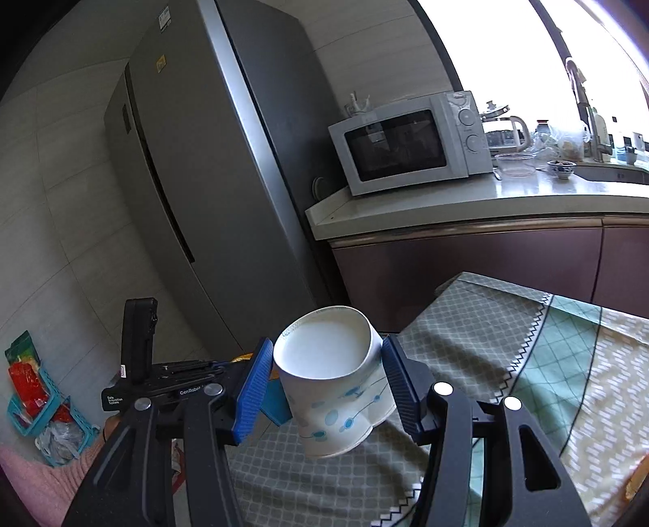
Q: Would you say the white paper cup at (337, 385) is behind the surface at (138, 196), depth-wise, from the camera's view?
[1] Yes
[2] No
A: 2
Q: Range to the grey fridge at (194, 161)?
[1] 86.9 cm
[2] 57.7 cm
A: 2
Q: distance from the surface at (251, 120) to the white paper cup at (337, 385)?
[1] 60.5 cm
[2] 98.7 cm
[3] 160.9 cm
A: 1
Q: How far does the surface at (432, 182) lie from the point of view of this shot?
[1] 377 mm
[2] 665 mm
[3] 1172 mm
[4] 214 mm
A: 2
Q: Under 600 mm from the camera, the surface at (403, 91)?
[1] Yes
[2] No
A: 2
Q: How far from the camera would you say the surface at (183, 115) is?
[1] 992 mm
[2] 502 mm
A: 2
